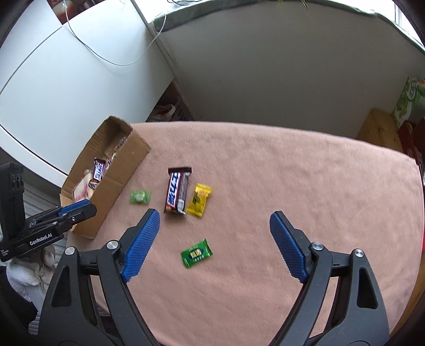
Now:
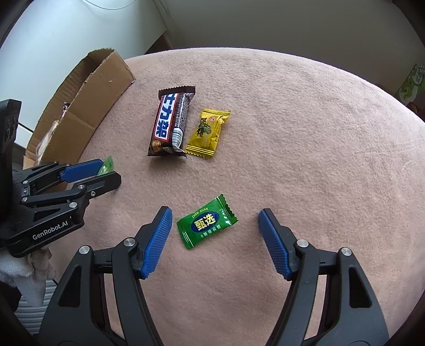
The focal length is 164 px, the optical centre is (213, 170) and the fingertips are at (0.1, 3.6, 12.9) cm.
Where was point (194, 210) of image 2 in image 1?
[190, 246]
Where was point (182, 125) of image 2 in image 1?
[183, 196]
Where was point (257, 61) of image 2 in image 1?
[236, 139]
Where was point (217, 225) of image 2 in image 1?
[202, 255]
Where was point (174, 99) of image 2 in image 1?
[177, 178]
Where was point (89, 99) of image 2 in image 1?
[118, 166]
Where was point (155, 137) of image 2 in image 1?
[167, 204]
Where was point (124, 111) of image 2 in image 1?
[145, 176]
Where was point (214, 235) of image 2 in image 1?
[200, 261]
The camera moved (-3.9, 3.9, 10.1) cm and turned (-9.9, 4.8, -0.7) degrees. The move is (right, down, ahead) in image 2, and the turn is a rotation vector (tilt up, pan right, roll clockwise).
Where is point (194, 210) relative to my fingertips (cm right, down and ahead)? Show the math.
Match in image 1: (190, 246)
Lens distortion: too large to triangulate
Estimated depth ≈ 13.7 cm
Right of the camera = (x - centre x) × depth / focal length = (194 - 213) × 13.7 / 164 = -1.6 cm
Down from the camera = (y - centre y) × depth / focal length = (210 - 170) × 13.7 / 164 = 3.3 cm
Offset = (right, down, depth) - fingertips = (-1.6, 3.3, 13.7) - (0.1, 3.6, 12.9) = (-1.7, -0.3, 0.8) cm
Between the fingers? maybe
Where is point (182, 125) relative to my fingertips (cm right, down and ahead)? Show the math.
Match in image 1: (183, 196)
Lens distortion: small
Without the rotation = (183, 196) rotated by (9.9, -4.8, 0.7) degrees = (169, 167)
Shift in y = 167 - 125 = 42 px
Pixels from centre = 167 - 170 = -3 px
Depth = (focal length × move down - pixels from centre × move ahead) / shift = (164 × 3.9 - (-3) × 10.1) / 42 = (639.6 - (-30.3)) / 42 = 669.9 / 42 = 15.9 cm
Right of the camera ≈ -3.1 cm
Down from the camera ≈ -4.6 cm
Offset = (right, down, depth) - fingertips = (-3.1, -4.6, 15.9) - (0.1, 3.6, 12.9) = (-3.2, -8.2, 3.0) cm
Between the fingers? no
